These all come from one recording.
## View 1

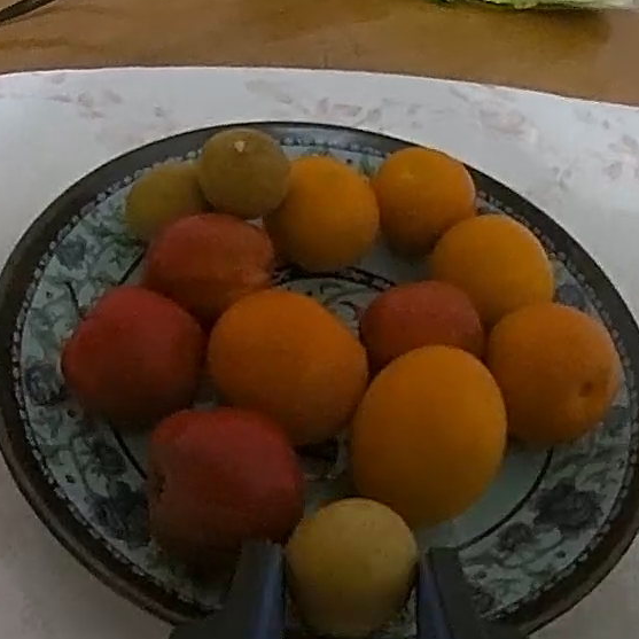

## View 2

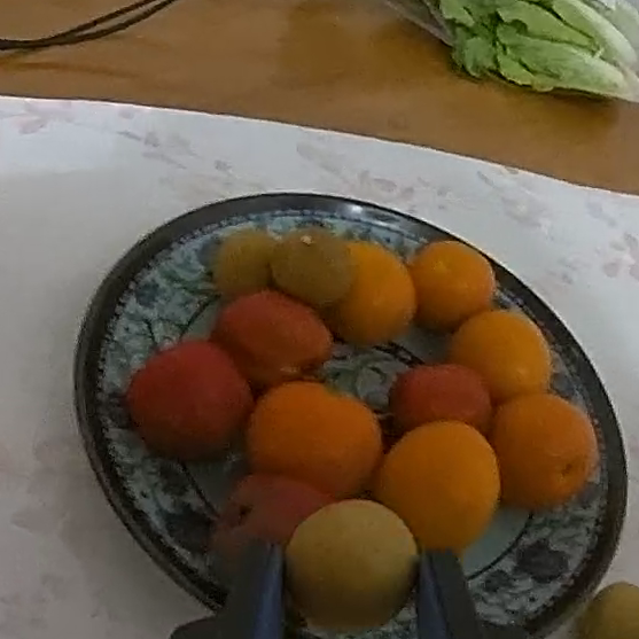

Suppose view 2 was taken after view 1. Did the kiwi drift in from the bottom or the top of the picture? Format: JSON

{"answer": "the top"}

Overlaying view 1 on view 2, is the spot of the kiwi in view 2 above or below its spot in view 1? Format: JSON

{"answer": "below"}

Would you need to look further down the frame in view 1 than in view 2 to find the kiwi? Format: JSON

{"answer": "no"}

